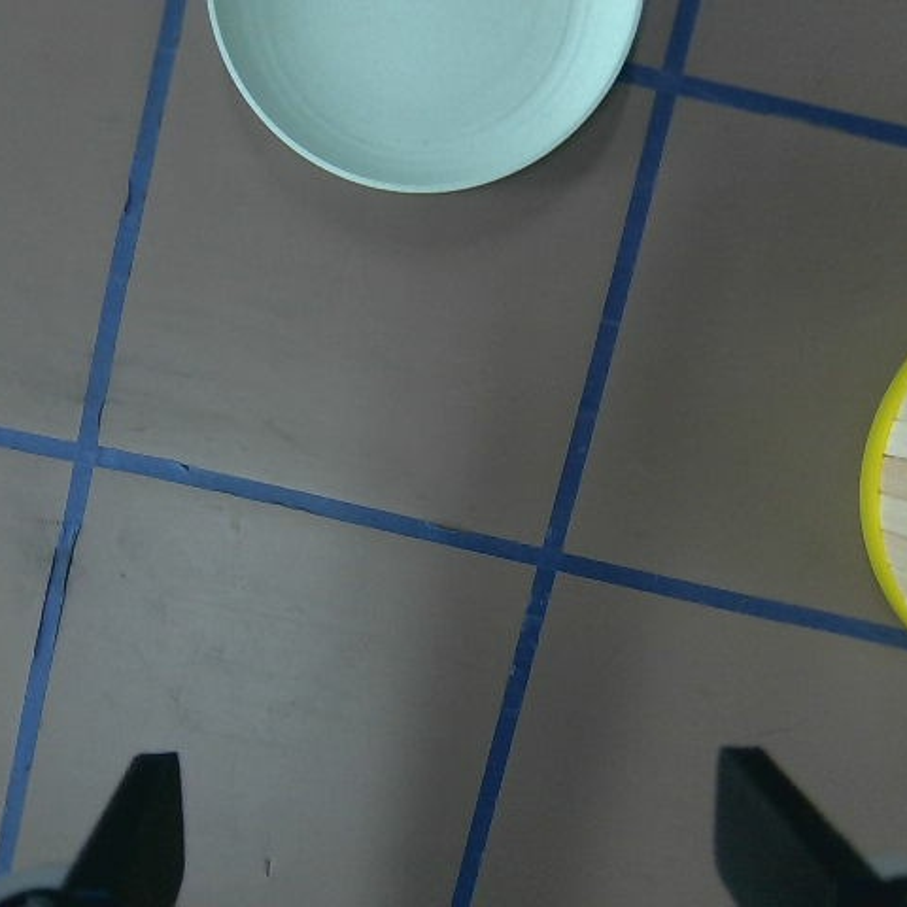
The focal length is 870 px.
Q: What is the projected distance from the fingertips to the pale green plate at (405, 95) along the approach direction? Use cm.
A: 28.0
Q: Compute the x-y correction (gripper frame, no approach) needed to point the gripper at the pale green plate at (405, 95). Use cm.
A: right 0.2; up 20.2
